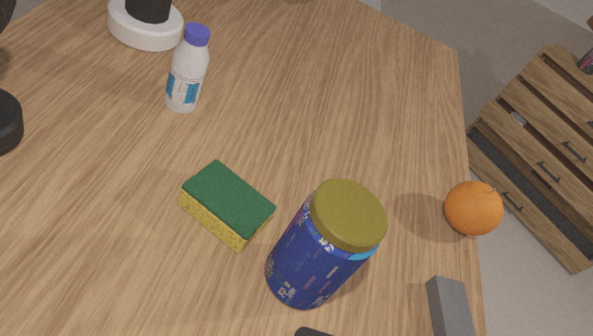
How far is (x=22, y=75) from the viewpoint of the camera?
1.720ft

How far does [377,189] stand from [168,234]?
31.2 cm

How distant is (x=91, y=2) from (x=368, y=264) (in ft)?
1.848

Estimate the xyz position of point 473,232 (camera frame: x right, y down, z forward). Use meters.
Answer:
(0.250, 0.090, 0.608)

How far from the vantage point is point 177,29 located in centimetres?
64.5

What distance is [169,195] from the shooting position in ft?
1.621

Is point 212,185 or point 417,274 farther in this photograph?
point 417,274

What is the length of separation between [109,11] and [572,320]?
5.843 feet

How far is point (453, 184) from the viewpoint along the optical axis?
71.5 centimetres

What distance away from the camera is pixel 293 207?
553mm

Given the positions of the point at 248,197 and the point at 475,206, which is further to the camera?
the point at 475,206

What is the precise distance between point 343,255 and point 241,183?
0.167 metres

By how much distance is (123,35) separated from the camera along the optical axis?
616mm

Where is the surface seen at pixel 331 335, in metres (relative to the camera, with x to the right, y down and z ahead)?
(0.037, 0.175, 0.450)

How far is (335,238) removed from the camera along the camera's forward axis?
371 mm

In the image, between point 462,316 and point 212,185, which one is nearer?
point 212,185

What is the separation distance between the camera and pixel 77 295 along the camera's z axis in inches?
15.37

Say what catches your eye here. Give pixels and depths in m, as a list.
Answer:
- sponge [226,205]: 0.470 m
- jar [325,243]: 0.380 m
- bottle [187,68]: 0.531 m
